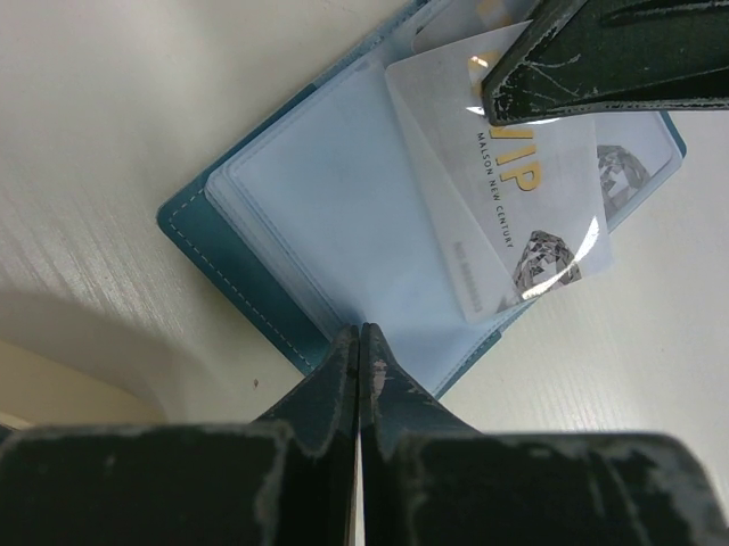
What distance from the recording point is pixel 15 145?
4.89 inches

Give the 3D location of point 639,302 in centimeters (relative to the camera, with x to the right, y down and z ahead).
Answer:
(10.8, 1.1, 19.1)

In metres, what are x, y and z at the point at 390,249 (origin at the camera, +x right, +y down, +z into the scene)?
(0.008, -0.007, 0.148)

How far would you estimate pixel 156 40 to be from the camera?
5.14 inches

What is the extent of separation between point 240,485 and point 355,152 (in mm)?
119

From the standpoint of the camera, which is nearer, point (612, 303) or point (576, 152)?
point (576, 152)

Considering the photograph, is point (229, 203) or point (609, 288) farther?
point (609, 288)

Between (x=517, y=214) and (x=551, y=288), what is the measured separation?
3.0 centimetres

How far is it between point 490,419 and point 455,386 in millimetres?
20

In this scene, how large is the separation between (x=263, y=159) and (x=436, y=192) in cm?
5.2

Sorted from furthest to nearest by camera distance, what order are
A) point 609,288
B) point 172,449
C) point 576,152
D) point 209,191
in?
point 609,288, point 576,152, point 209,191, point 172,449

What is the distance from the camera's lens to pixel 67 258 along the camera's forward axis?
131 mm

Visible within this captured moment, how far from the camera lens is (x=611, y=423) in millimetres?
195

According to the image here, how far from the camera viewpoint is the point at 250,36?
0.137 meters

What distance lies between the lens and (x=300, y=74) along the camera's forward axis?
0.143 meters

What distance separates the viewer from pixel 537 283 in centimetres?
16.2

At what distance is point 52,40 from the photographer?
124 mm
